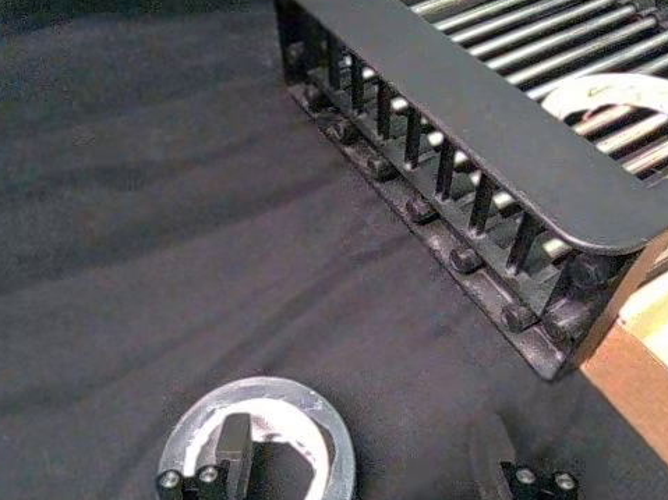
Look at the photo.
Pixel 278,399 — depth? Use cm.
17.7 cm
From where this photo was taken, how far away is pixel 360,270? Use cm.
23.6 cm
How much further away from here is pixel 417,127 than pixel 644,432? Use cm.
4.8 cm
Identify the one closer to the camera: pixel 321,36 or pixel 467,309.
pixel 467,309
